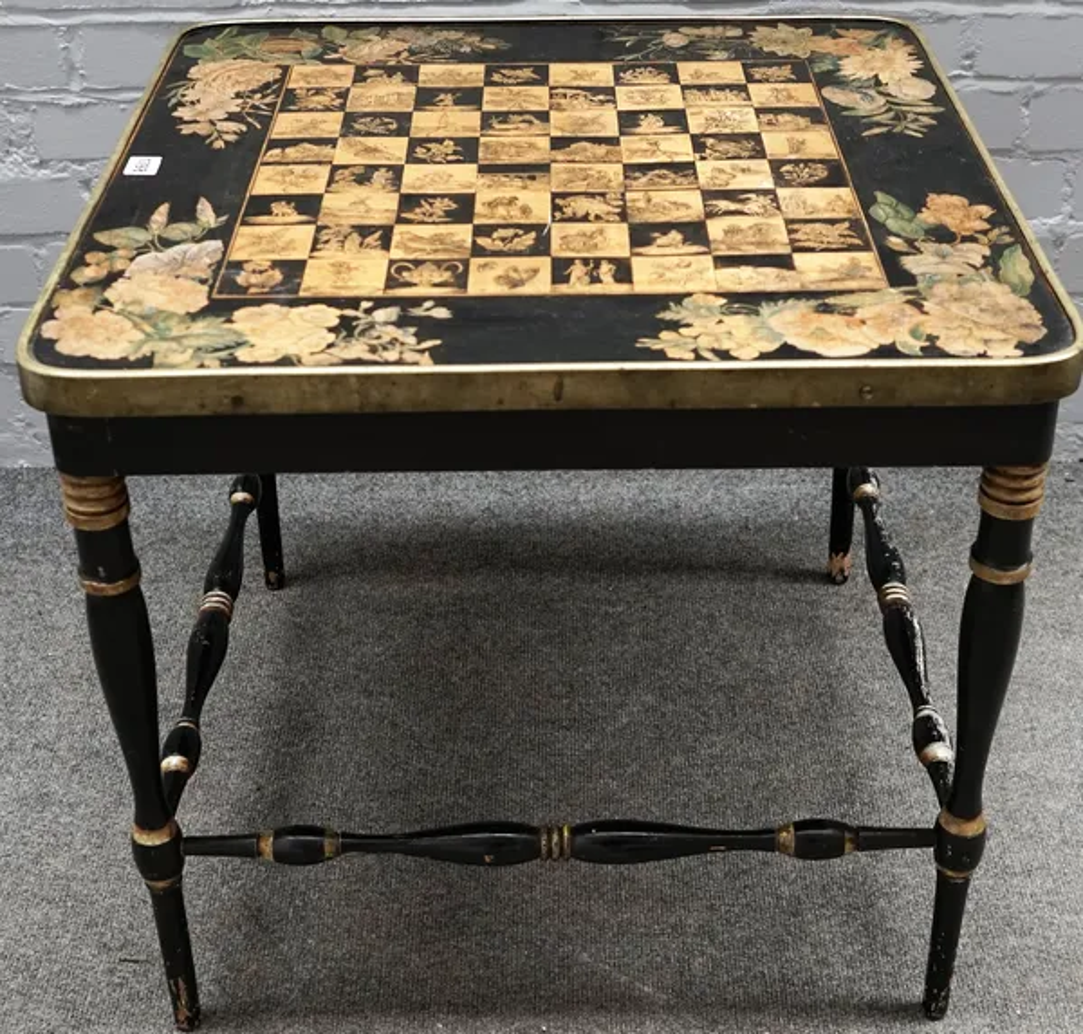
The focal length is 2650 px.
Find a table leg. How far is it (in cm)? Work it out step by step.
Location: (130, 708)
Opposite edges: (92, 480), (190, 1027)
Span in the image = sqrt((190 - 92)^2 + (1027 - 480)^2) = 556 px
True span ≈ 34.5 cm
Distance from the camera = focal length * true span / span in the image = 2650 * 34.5 / 556 = 164.4 cm
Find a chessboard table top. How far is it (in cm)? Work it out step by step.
Location: (546, 228)
Opposite edges: (69, 242), (1022, 221)
Span in the image = sqrt((1022 - 69)^2 + (242 - 221)^2) = 953 px
True span ≈ 60.6 cm
Distance from the camera = focal length * true span / span in the image = 2650 * 60.6 / 953 = 168.5 cm
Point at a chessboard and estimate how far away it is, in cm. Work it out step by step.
Location: (551, 184)
Opposite edges: (248, 190), (849, 179)
Span in the image = sqrt((849 - 248)^2 + (190 - 179)^2) = 601 px
True span ≈ 39.6 cm
Distance from the camera = focal length * true span / span in the image = 2650 * 39.6 / 601 = 174.6 cm
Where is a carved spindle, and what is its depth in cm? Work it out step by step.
Location: (564, 841)
Opposite edges: (185, 847), (932, 836)
Span in the image = sqrt((932 - 185)^2 + (847 - 836)^2) = 747 px
True span ≈ 49.3 cm
Distance from the camera = focal length * true span / span in the image = 2650 * 49.3 / 747 = 174.9 cm
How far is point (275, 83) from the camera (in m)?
1.90
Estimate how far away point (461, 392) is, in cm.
154.2
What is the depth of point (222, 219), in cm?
170.8
